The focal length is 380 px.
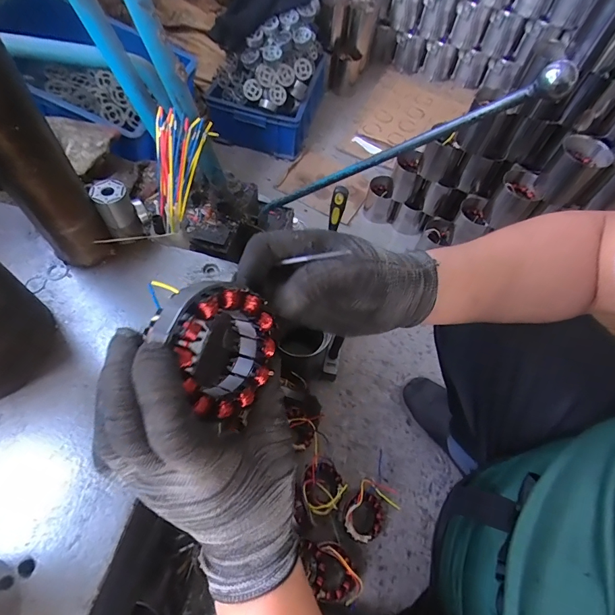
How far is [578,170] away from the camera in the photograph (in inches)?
28.50

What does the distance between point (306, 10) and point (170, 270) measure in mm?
1001

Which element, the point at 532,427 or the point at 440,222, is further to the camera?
the point at 440,222

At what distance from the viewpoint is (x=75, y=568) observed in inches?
12.59

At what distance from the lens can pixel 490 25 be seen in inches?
54.11

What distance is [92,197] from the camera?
426 mm

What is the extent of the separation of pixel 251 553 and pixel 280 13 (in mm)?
1233

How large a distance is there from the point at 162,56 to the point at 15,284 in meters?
0.289

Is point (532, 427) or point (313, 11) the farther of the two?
point (313, 11)

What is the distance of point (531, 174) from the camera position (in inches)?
32.89

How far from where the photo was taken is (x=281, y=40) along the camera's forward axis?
1.041 metres

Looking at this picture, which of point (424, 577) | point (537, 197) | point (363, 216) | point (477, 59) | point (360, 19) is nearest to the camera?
point (424, 577)

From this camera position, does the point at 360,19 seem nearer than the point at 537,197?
No

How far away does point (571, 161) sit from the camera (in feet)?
2.411

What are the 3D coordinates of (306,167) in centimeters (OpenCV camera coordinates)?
(-0.3, -44.7, 122.5)

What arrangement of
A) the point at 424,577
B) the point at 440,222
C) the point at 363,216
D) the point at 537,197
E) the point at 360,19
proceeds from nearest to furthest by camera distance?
the point at 424,577, the point at 537,197, the point at 440,222, the point at 363,216, the point at 360,19

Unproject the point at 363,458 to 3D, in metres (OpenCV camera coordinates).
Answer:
(0.115, 0.312, 0.794)

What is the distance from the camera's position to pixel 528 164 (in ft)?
2.782

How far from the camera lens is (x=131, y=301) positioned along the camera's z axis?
44.7 centimetres

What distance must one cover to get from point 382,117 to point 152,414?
1.421 m

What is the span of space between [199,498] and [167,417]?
57mm

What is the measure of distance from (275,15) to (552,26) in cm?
92.4

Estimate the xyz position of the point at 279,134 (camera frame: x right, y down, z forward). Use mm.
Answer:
(-85, -523, 1159)
